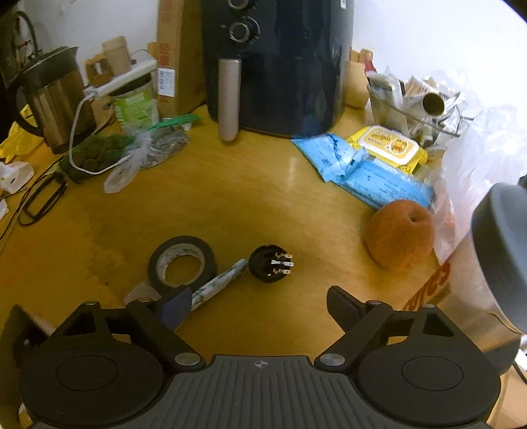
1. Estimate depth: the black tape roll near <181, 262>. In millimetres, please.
Somewhere near 266mm.
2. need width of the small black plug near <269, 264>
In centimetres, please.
About 4.1cm, judging by the image.
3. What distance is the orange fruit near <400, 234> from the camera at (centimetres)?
Roughly 21.5cm from the viewpoint.
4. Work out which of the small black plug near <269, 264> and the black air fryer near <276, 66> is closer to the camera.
That would be the small black plug.
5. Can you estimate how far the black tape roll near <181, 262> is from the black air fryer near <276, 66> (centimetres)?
Roughly 30.5cm.
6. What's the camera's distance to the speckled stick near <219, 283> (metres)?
Maybe 0.231m.
